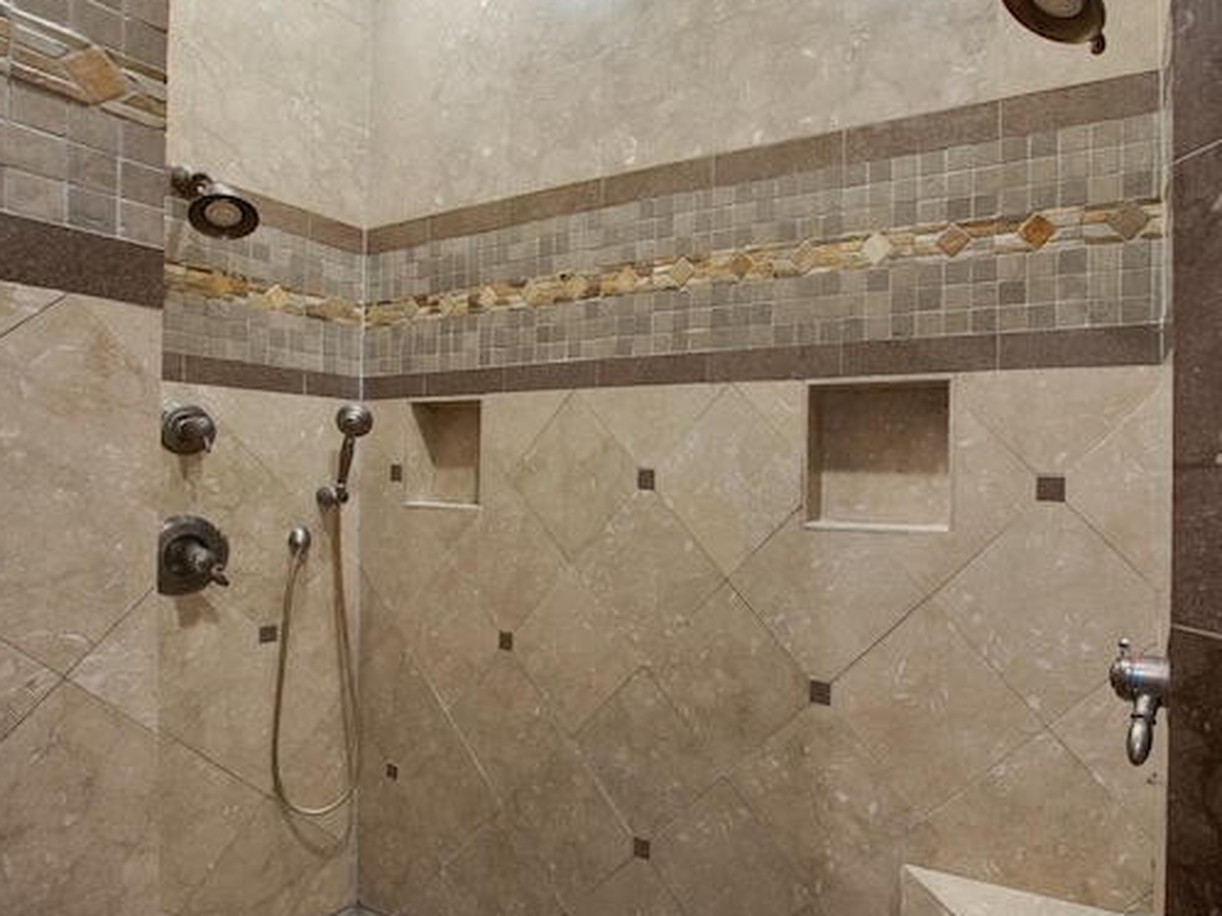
Which object, the handheld shower head at (351,432) or the soap niche shelf at (880,456), has more distance to the camera?
(A) the soap niche shelf
(B) the handheld shower head
Answer: (B)
farther from camera: the shower hose at (344,674) than the spot at pixel (738,82)?
(A) Yes
(B) No
Answer: (A)
Do you think the spot at pixel (1144,113) or the spot at pixel (104,312) is closer to the camera?
(A) the spot at pixel (1144,113)
(B) the spot at pixel (104,312)
Answer: (B)
What's the distance to the spot at pixel (52,735) from the camera position?
(A) 45 centimetres
(B) 92 centimetres
(C) 190 centimetres
Answer: (B)
How far does the shower hose at (344,674) sit from the handheld shower head at (351,432)?
(A) 58 centimetres
(B) 28 centimetres
Answer: (A)
what's the real distance the soap niche shelf at (880,456) to the spot at pixel (738,82)
(A) 40 centimetres
(B) 137 centimetres
(C) 74 centimetres
(D) 22 centimetres
Answer: (C)
